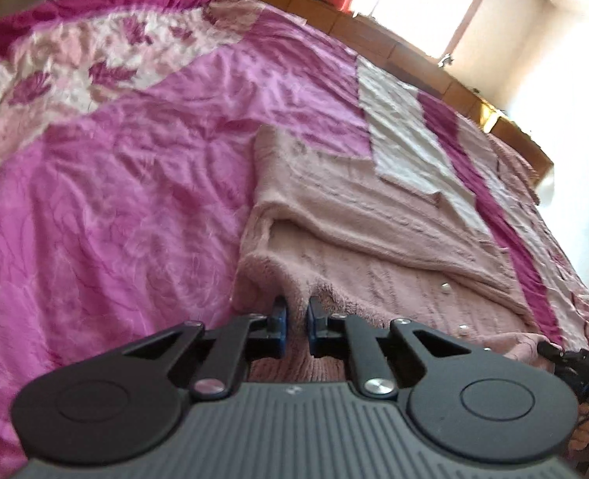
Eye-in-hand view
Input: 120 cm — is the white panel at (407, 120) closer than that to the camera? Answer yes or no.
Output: yes
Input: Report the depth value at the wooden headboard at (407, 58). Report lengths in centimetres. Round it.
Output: The distance between the camera and the wooden headboard at (407, 58) comes out to 195 cm.
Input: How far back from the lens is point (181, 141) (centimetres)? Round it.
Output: Looking through the camera, point (181, 141) is about 31 cm away.
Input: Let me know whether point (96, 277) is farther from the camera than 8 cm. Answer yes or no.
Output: yes
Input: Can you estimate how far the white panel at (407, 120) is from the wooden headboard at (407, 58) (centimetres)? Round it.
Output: Straight-line distance, the wooden headboard at (407, 58) to the white panel at (407, 120): 175 cm.
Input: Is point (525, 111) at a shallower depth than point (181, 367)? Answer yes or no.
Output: no
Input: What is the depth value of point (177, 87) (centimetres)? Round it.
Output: Point (177, 87) is at a depth of 41 cm.
